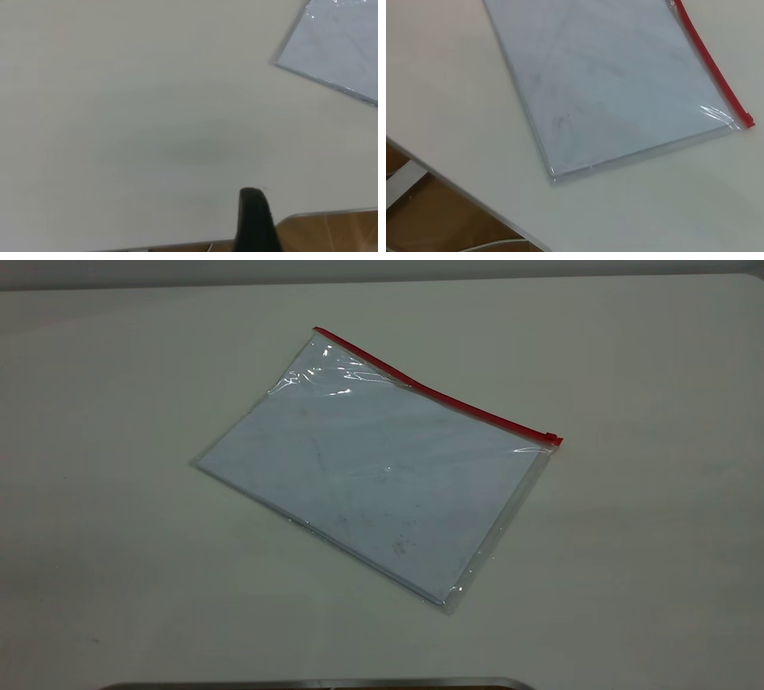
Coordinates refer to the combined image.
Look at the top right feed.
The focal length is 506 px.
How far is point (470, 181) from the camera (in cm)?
50.6
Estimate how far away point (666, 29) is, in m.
0.633
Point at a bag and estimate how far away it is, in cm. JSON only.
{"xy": [599, 62], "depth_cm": 59.6}
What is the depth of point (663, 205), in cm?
51.4
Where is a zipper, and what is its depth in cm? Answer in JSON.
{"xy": [703, 53], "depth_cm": 61.7}
